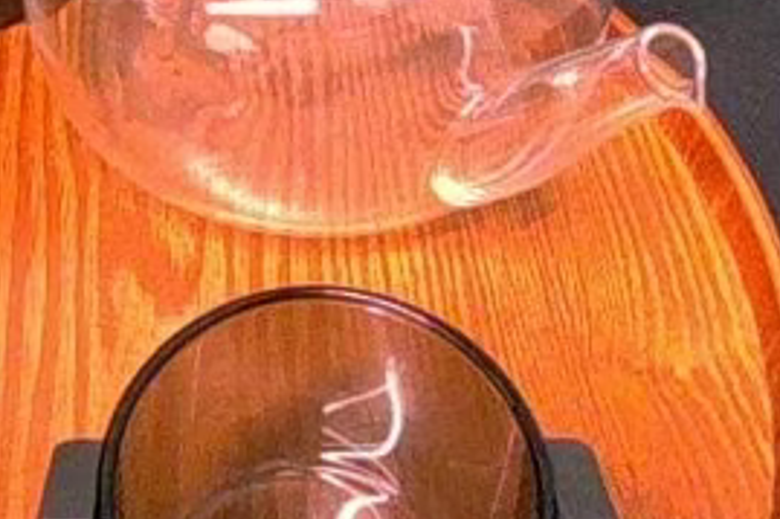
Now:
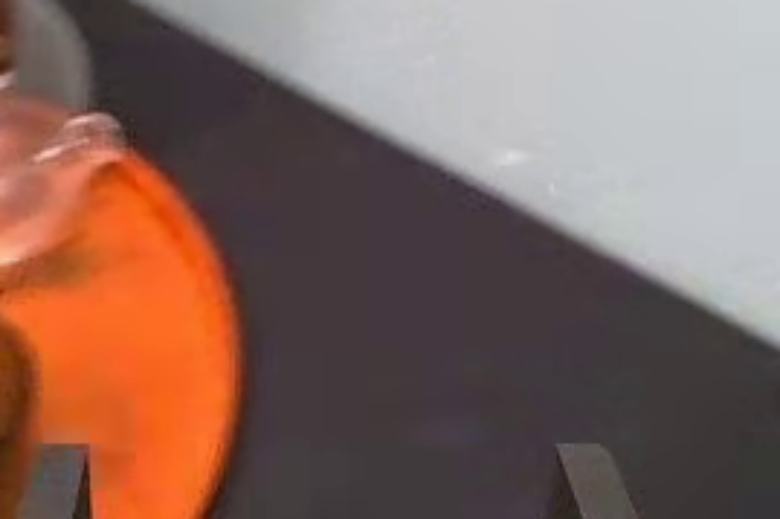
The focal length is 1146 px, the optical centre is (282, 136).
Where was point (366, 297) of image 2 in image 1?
out of view
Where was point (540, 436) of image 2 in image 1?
out of view
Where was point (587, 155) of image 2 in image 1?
out of view
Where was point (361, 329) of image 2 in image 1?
out of view
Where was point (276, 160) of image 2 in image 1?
out of view
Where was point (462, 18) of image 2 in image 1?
out of view
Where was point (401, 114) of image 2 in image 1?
out of view
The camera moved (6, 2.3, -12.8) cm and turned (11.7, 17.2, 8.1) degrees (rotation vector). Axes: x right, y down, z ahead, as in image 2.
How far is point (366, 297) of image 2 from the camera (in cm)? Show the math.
In image 1: out of view, so can't triangulate
Depth ≈ 42.0 cm
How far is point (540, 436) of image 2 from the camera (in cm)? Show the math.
In image 1: out of view, so can't triangulate
Depth ≈ 37.0 cm
